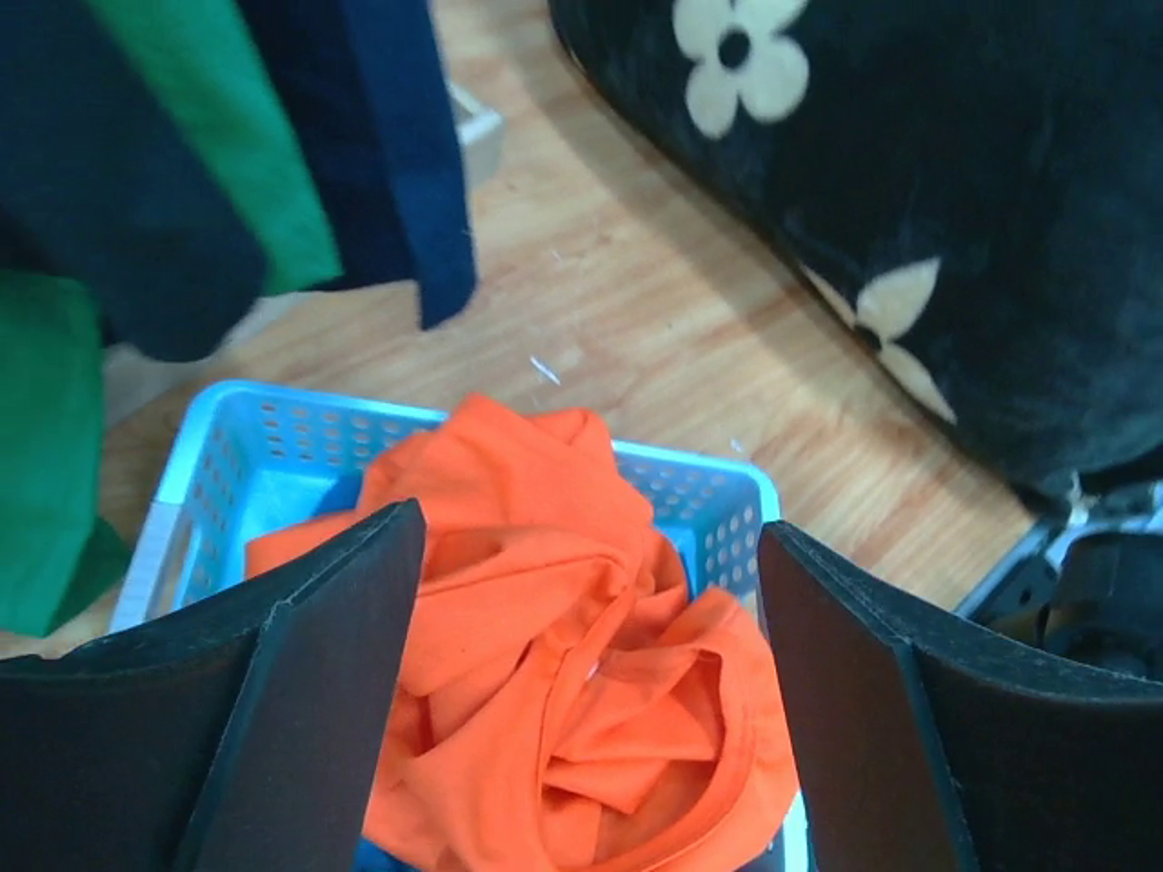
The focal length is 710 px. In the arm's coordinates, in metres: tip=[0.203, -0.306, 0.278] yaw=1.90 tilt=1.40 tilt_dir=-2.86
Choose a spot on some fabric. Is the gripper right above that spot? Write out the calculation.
Fabric: pixel (587, 718)
Going straight down, the gripper lands at: (495, 669)
Gap right in the image ≈ 0.042 m
Gap up in the image ≈ -0.012 m
Image right, in the arm's axes = (cos(yaw), sin(yaw)) = (cos(1.90), sin(1.90)) = (-0.323, 0.946)
Image up, in the arm's axes = (-sin(yaw), cos(yaw)) = (-0.946, -0.323)
Move = gap right × image right + gap up × image up = 0.042 × (-0.323, 0.946) + (-0.012) × (-0.946, -0.323) = (-0.002, 0.044) m
Goal = tip + move = (0.203, -0.306) + (-0.002, 0.044) = (0.201, -0.262) m
Length of the move = √((-0.002)² + 0.044²) = 0.044 m
Lined up (within 0.02 m)? 0.044 ≥ 0.02, so no
